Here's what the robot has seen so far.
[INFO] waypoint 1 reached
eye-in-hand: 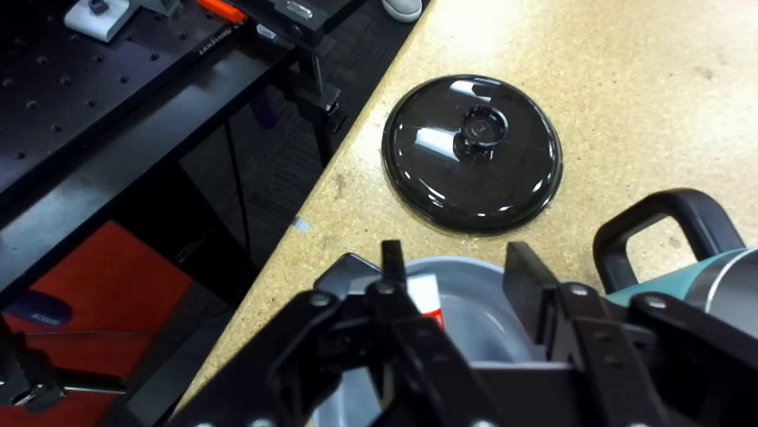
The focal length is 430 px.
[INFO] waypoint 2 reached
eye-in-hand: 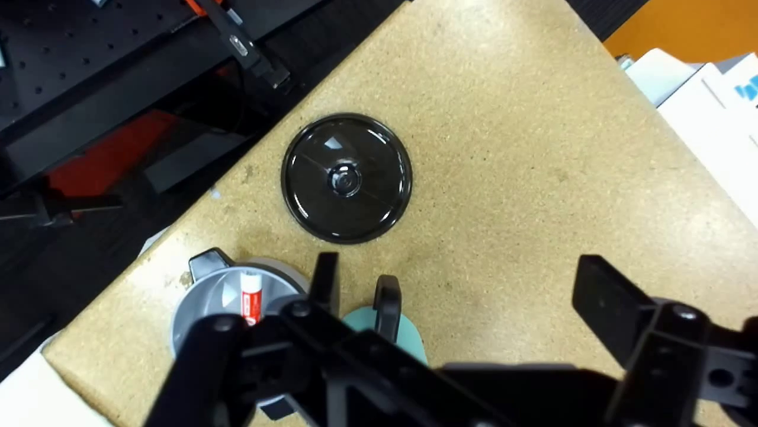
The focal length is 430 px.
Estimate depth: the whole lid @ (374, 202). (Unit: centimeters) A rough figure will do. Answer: 41 cm.
